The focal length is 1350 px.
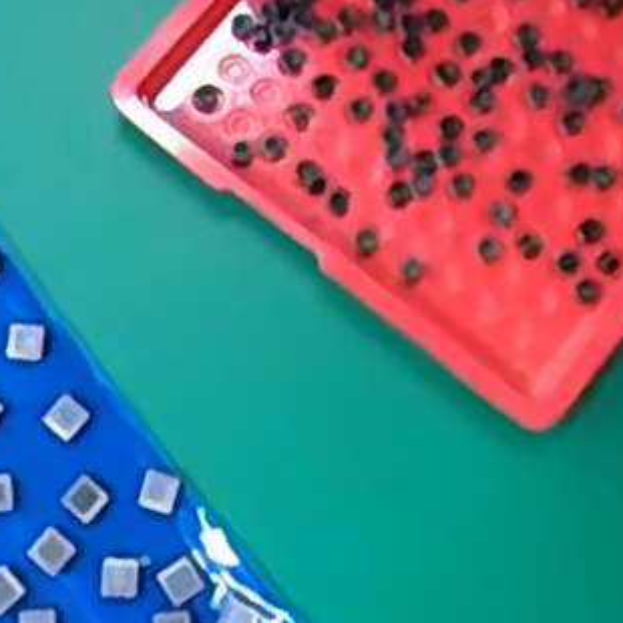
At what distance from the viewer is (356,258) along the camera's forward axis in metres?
0.250

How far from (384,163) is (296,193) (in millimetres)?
18

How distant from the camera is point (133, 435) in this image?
0.785 ft

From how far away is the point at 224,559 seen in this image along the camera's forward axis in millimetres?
236

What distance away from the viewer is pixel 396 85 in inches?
10.13

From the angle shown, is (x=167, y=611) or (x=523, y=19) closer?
(x=167, y=611)

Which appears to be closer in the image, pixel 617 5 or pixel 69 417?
pixel 69 417

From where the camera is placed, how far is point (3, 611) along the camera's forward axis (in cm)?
23.2

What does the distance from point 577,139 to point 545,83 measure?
0.49 inches

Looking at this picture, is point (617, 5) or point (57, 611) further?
point (617, 5)

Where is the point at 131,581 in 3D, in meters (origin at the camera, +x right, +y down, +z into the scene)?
(-0.031, 0.046, 0.235)

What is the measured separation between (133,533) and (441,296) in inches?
2.74

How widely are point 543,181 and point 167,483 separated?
0.292 feet

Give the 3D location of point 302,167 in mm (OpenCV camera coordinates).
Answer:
(-2, -27, 252)

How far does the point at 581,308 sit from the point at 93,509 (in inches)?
3.73

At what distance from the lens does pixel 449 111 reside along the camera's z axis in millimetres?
257

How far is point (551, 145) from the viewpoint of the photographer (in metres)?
0.257

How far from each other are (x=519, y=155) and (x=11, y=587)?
0.121m

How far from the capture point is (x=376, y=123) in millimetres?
255

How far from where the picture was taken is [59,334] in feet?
0.791

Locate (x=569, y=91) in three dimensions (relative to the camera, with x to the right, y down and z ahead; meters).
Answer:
(0.049, -0.042, 0.258)
